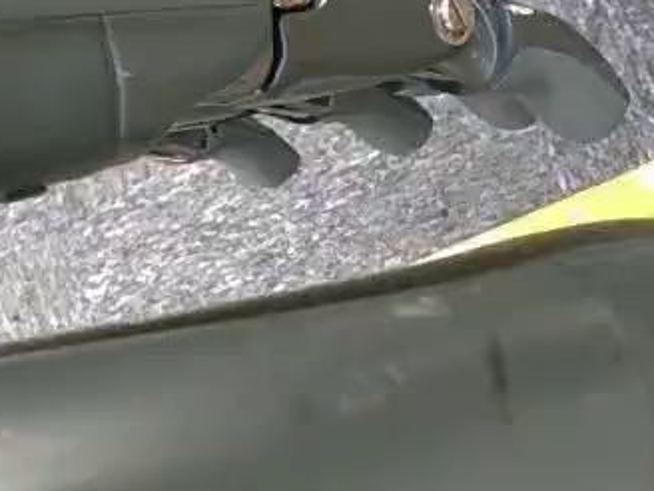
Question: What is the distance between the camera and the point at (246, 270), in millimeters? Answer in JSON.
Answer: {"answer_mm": 649}

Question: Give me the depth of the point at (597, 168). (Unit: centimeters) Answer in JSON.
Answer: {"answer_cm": 54.3}

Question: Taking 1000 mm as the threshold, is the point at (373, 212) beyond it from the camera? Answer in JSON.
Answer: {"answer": false}

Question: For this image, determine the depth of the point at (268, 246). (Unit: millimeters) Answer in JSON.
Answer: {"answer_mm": 643}

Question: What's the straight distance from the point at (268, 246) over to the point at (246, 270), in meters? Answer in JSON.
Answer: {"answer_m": 0.025}

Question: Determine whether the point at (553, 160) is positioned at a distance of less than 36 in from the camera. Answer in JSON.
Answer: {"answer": true}

